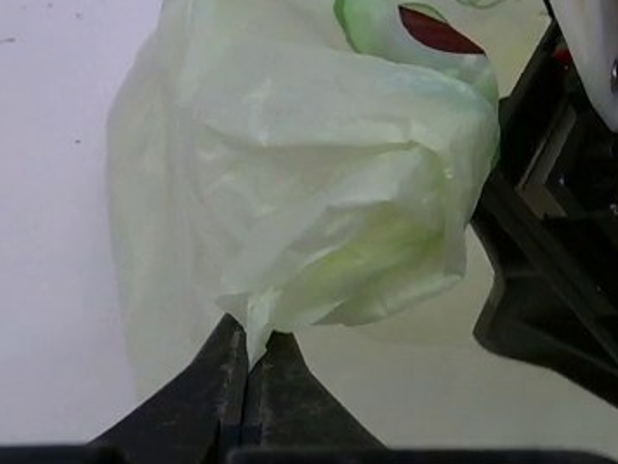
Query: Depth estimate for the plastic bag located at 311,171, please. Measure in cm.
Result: 12.3 centimeters
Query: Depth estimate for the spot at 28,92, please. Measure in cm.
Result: 44.8 centimeters
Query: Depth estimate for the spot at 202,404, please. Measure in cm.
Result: 9.2 centimeters
